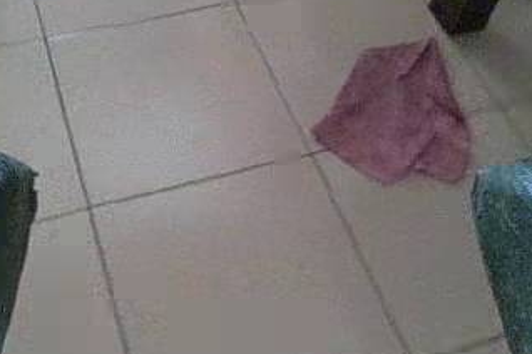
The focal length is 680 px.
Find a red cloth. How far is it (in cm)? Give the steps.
Location: (399, 114)
Endpoints: (314, 132), (460, 106)
Apparent size = √((460 − 314)² + (132 − 106)²) = 148 px
True size ≈ 20.9 cm
Distance = focal length × true size / apparent size = 680 × 20.9 / 148 = 96.0 cm
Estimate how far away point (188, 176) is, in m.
0.852
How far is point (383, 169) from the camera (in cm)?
86.9
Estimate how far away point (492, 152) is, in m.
0.895
